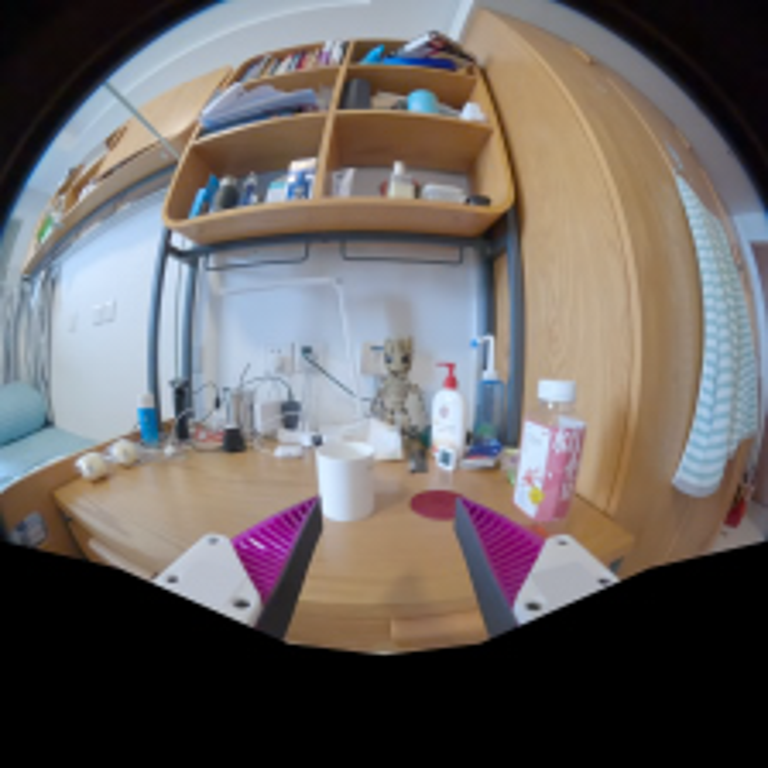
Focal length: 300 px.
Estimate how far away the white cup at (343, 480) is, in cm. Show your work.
True span ~ 6.2 cm
Edges: (320, 480), (372, 480)
Span in the image = 372 - 320 = 52 px
Distance from the camera = focal length * true span / span in the image = 300 * 6.2 / 52 = 35.8 cm
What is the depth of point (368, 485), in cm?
35.8
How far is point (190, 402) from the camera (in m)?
0.735
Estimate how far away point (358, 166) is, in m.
0.717
